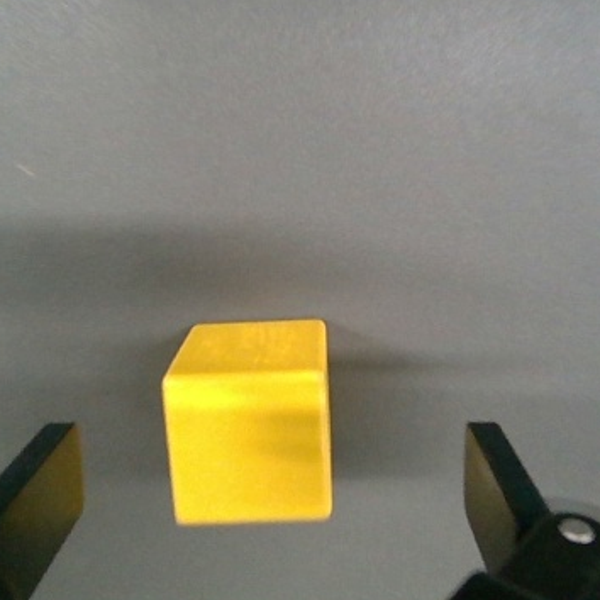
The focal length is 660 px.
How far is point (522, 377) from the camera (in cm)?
23.9
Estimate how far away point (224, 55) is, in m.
0.225
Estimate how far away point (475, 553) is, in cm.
24.8
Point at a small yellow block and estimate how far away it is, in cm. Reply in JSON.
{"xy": [243, 382], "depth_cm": 18.4}
